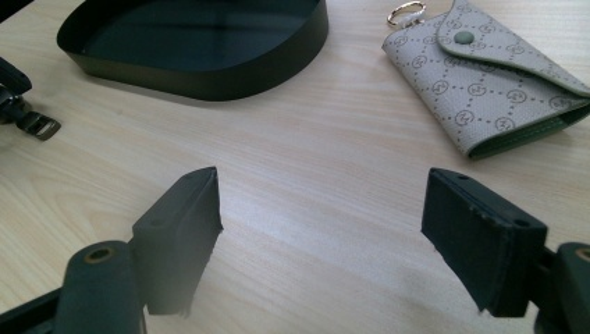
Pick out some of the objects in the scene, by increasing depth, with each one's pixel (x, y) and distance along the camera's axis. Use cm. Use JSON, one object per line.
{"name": "gray patterned wallet", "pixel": [493, 92], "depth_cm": 15.5}
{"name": "black oval tray", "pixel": [196, 49], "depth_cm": 28.3}

